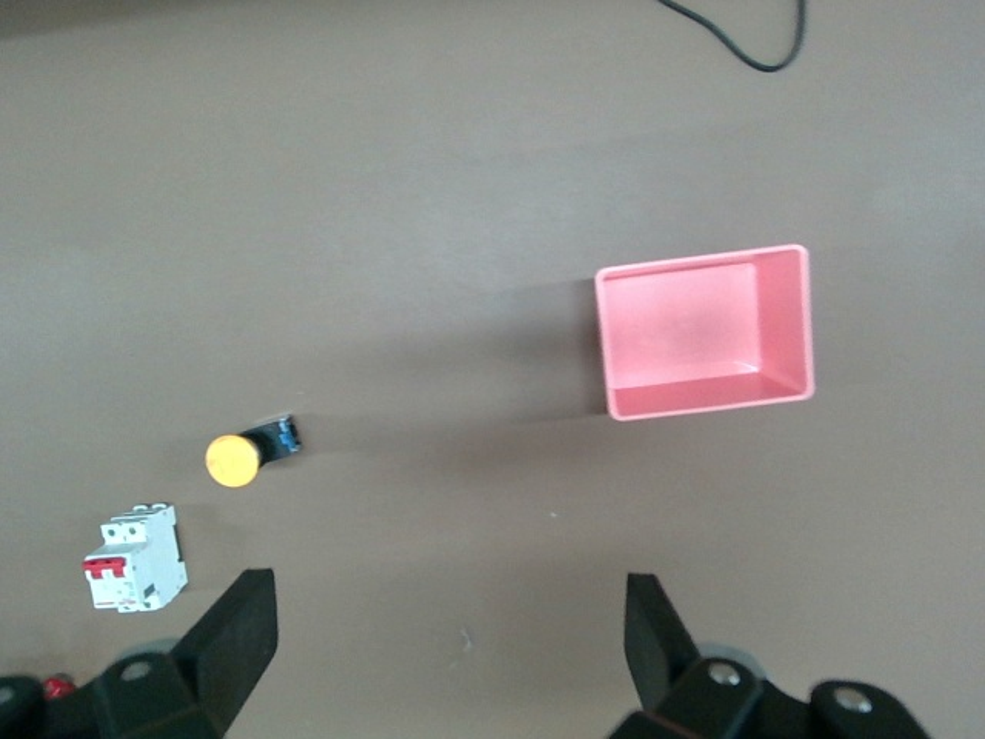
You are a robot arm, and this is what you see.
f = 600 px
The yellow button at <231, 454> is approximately 40mm in width.
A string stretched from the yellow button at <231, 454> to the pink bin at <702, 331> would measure 375mm.
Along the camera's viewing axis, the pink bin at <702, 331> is 483mm out.
